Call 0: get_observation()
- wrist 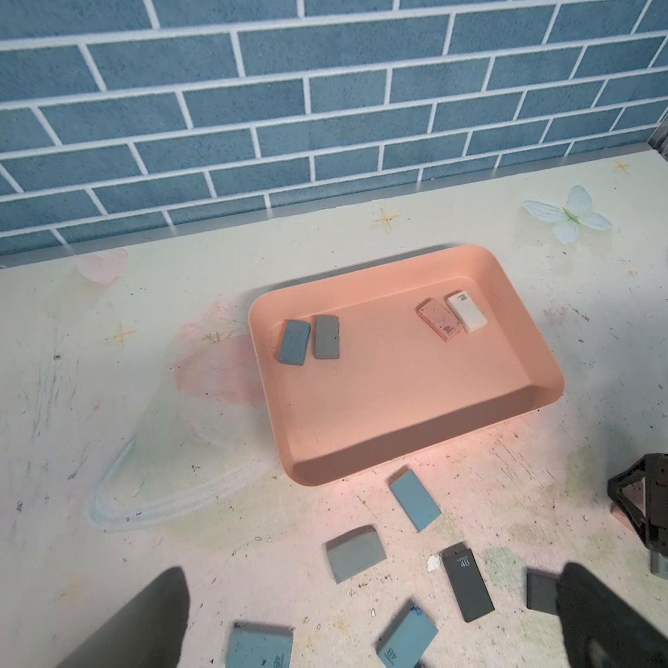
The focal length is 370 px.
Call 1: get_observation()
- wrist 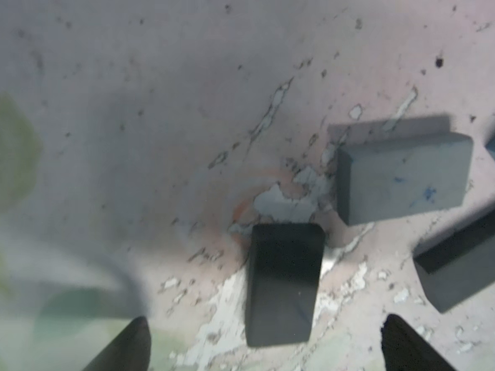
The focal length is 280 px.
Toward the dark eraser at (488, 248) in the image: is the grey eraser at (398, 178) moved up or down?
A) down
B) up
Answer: A) down
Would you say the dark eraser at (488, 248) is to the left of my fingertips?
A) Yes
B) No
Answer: B) No
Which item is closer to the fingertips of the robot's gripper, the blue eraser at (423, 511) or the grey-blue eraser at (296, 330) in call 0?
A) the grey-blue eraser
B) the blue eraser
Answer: B) the blue eraser
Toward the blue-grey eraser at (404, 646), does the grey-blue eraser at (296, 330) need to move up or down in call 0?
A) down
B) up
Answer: A) down
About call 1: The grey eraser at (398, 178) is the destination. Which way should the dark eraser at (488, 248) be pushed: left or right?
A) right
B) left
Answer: B) left
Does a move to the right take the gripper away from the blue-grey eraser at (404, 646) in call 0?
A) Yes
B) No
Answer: B) No
